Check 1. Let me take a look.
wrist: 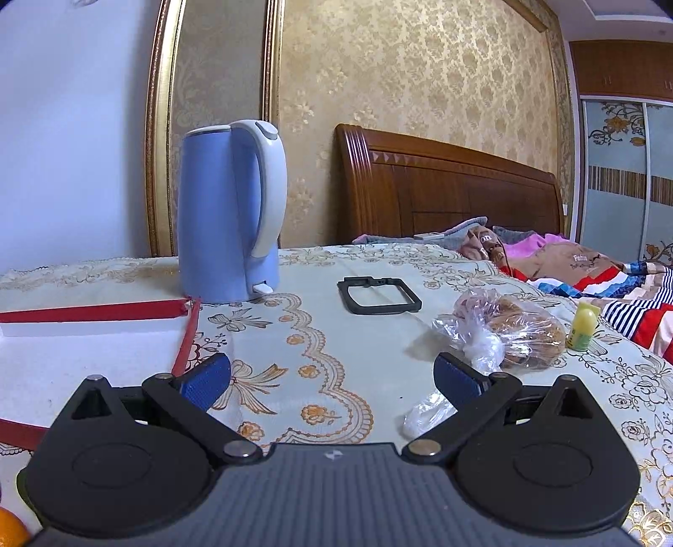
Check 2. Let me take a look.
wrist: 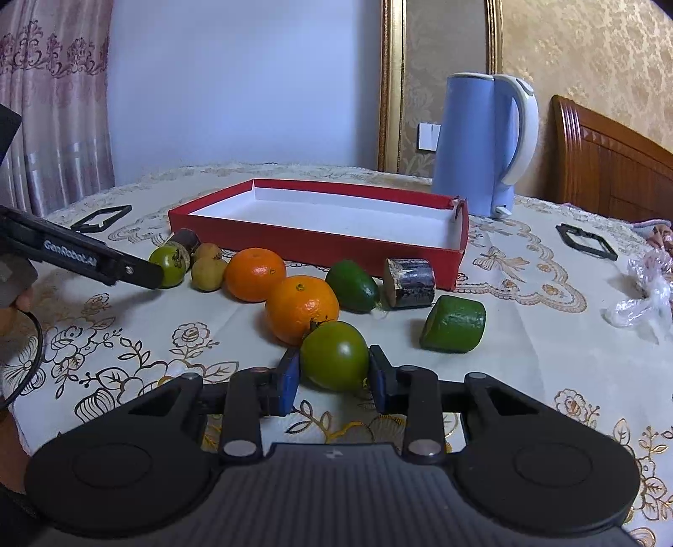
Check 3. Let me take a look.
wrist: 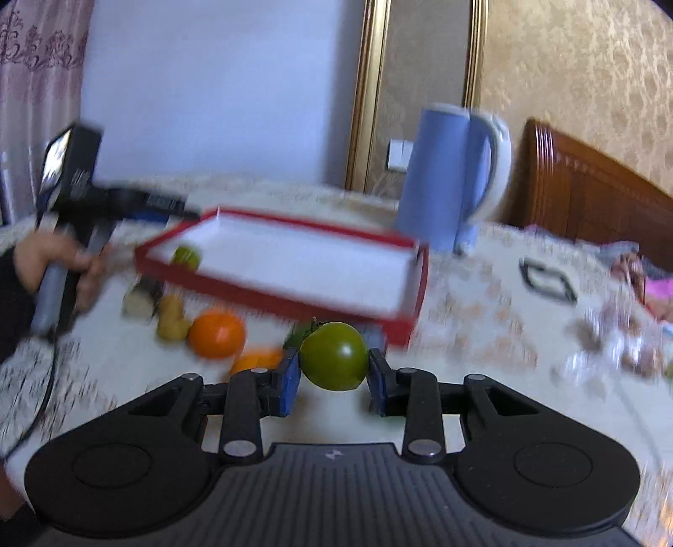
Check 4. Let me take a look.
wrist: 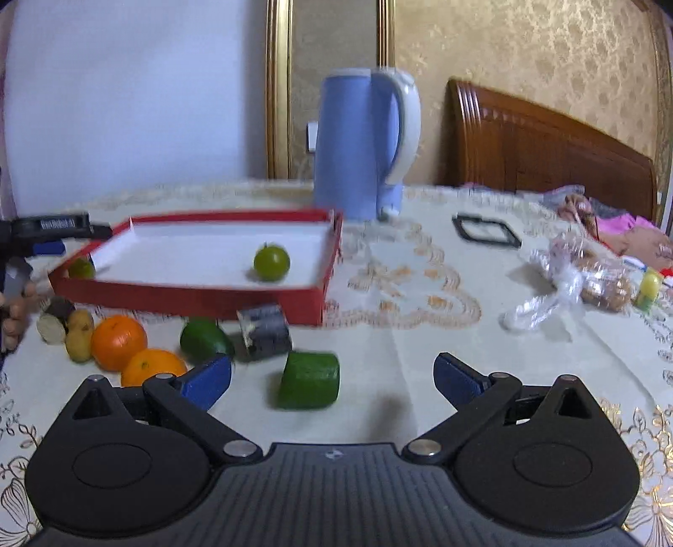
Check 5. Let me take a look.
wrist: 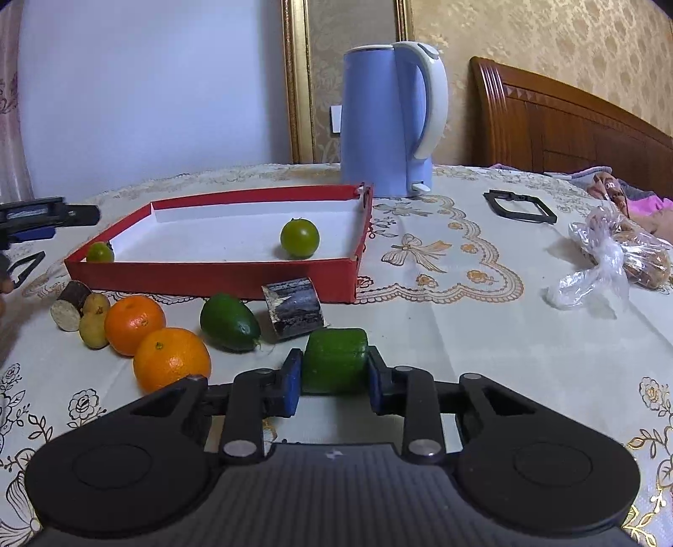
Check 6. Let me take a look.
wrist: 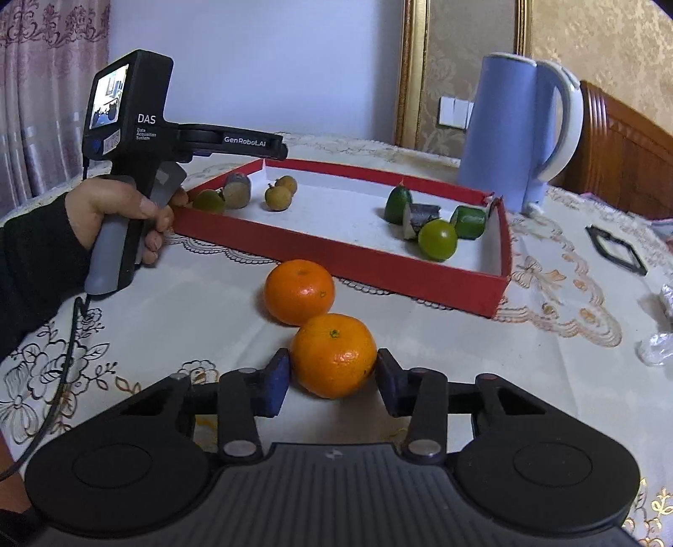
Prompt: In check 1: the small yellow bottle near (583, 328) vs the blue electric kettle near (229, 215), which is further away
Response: the blue electric kettle

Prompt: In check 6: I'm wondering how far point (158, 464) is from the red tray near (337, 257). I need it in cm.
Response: 19.5cm

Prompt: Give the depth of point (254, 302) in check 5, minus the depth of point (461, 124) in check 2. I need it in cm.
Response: -18.2cm

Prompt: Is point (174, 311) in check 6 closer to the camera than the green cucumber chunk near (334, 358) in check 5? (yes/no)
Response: no

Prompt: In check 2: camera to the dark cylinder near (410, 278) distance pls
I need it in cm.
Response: 20.9cm

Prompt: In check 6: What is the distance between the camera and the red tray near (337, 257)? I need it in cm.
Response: 23.0cm

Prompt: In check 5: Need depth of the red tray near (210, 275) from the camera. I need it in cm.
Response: 22.4cm

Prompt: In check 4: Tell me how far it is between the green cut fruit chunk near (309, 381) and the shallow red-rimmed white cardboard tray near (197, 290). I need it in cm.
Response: 12.3cm

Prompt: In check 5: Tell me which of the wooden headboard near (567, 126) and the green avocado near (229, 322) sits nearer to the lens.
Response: the green avocado

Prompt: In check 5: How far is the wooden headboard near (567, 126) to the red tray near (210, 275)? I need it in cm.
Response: 135.8cm

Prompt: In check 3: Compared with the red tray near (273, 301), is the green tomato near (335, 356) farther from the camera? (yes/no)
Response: no

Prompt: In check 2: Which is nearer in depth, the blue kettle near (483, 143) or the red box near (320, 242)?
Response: the red box

